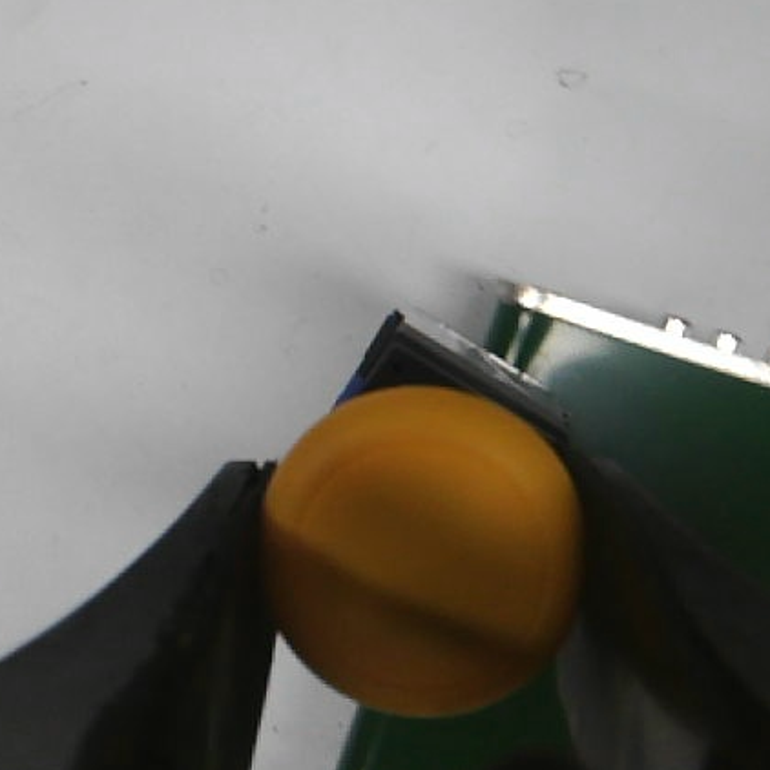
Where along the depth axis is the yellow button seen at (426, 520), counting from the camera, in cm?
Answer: 10.7 cm
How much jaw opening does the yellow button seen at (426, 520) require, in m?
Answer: 0.038 m
